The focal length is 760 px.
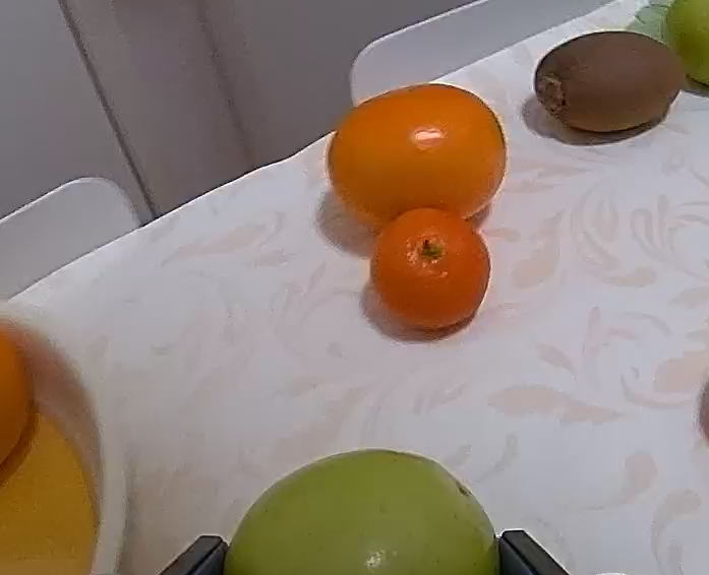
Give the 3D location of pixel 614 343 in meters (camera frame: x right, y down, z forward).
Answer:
(0.079, 0.016, 0.221)

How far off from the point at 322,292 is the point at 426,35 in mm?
134

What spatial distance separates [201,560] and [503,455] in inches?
3.90

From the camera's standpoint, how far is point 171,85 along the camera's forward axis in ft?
3.878

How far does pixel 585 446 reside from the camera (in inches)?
7.76

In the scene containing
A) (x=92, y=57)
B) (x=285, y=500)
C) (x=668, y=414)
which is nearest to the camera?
(x=285, y=500)

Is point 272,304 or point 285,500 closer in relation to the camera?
point 285,500

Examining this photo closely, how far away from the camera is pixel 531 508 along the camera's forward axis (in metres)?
0.187

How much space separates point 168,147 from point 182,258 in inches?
40.23

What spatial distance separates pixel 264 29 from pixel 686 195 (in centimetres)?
76.6

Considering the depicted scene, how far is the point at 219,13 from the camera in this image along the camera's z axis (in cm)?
106.7

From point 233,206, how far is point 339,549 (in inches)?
7.74

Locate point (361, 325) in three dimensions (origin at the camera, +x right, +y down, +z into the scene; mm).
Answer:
(2, 12, 244)

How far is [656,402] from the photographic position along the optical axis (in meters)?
0.203

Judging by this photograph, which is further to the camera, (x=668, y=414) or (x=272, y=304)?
(x=272, y=304)

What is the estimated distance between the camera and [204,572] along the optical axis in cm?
12.6

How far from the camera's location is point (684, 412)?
19.8cm

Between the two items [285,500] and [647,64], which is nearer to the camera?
[285,500]

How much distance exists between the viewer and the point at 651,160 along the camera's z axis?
282 mm

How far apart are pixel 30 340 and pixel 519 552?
0.546ft

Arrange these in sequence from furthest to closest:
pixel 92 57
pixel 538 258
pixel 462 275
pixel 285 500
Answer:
pixel 92 57, pixel 538 258, pixel 462 275, pixel 285 500

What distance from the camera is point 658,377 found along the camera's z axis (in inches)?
8.22

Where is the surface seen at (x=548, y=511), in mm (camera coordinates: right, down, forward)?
(50, 57, 185)
